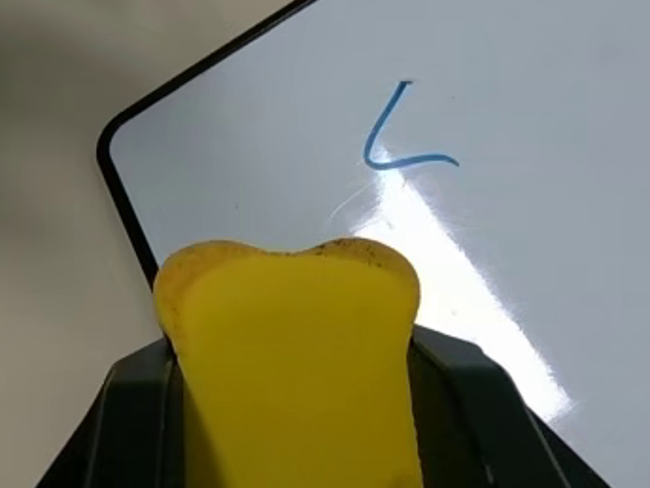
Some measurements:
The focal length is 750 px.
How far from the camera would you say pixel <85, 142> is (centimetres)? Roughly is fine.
It's roughly 22 centimetres from the lens.
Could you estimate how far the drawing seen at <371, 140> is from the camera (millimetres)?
198 millimetres, roughly.
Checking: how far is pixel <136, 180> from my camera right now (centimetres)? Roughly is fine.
Estimated at 21 centimetres.
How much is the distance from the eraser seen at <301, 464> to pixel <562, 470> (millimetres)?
27 millimetres
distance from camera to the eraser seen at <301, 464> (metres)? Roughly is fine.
Estimated at 0.08 metres.
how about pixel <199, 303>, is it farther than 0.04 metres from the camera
Yes.
